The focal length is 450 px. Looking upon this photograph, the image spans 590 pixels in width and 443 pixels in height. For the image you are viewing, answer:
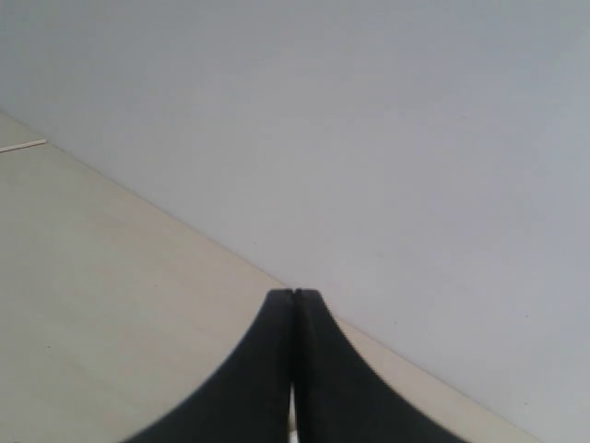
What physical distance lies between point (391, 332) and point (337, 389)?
656 millimetres

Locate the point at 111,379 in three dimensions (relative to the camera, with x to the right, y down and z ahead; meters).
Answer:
(-0.149, 0.146, 0.374)

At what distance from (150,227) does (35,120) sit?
0.794 feet

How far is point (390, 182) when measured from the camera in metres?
0.61

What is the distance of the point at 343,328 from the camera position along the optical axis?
2.229ft

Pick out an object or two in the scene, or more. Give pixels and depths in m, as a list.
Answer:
- pale grey wall (387,139): 0.592 m

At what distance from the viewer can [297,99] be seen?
23.40 inches

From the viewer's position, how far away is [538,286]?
2.053 ft

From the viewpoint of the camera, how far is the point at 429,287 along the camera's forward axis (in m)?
0.66

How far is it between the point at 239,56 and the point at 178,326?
340mm

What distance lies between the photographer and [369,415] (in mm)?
65

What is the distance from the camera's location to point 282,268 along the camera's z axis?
685 millimetres

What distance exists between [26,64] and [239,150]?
323mm

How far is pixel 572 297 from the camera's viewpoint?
62.3cm

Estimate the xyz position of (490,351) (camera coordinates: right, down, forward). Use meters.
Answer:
(0.290, 0.220, 0.672)

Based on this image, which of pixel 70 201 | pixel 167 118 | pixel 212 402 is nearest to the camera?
pixel 212 402

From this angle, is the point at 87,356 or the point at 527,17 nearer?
the point at 87,356

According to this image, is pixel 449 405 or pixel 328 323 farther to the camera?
pixel 449 405
